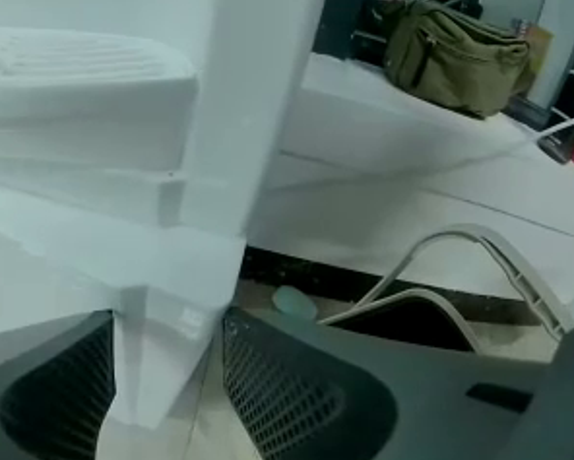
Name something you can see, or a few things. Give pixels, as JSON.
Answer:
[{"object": "olive bag", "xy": [460, 53]}]

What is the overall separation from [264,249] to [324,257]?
109mm

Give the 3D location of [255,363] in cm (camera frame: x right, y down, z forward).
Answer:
(-0.9, 4.7, 10.4)

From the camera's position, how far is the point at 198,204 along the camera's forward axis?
0.102 meters

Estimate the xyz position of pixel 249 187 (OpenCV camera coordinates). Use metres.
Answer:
(-0.012, -0.013, 0.094)

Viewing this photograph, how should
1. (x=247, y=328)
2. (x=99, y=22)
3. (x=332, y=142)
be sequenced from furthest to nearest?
(x=332, y=142)
(x=247, y=328)
(x=99, y=22)

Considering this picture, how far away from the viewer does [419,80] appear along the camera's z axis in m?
0.466

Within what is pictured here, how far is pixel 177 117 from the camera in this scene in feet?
0.239

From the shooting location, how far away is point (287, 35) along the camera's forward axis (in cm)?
6.3

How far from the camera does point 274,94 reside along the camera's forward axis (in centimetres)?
7.3

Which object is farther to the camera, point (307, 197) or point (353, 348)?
point (307, 197)

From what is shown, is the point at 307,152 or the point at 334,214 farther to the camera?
the point at 334,214

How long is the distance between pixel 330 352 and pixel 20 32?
15.8cm

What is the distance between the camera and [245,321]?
0.355 feet

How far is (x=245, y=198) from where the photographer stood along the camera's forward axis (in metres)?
0.097

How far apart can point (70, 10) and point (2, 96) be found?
5.8 centimetres

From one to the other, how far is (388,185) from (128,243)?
0.427 m

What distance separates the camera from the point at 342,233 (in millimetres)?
528
